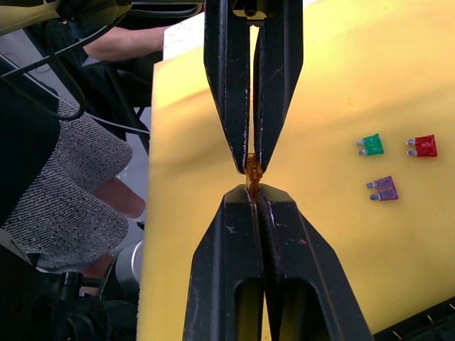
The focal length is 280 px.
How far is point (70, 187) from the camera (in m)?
0.544
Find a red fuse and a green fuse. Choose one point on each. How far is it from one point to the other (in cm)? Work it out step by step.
Red fuse: pixel (424, 145), depth ≈ 21.5 cm
Green fuse: pixel (371, 144), depth ≈ 23.1 cm
Offset across the image ≈ 3.4 cm
Depth offset = 23.1 − 21.5 = 1.6 cm
Distance = √(offset across the image² + depth offset²) = √(3.4² + 1.6²) = 3.8 cm
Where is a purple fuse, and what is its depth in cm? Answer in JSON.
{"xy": [382, 189], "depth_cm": 20.7}
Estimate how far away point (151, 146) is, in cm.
33.9
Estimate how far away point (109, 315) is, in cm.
33.8
